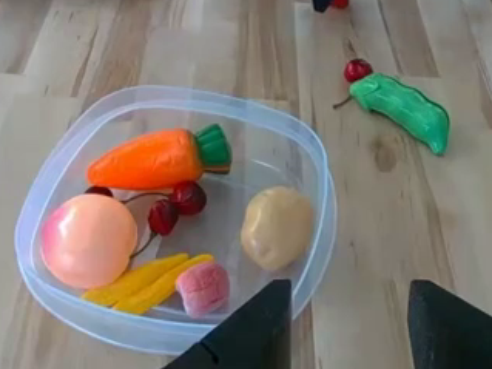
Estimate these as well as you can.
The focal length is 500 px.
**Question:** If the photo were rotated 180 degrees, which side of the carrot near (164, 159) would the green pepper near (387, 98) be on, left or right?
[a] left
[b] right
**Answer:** [a] left

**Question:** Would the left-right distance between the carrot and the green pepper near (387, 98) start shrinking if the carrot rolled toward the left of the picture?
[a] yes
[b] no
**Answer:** [b] no

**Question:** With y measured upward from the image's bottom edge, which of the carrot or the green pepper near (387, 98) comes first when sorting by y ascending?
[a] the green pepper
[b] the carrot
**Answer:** [b] the carrot

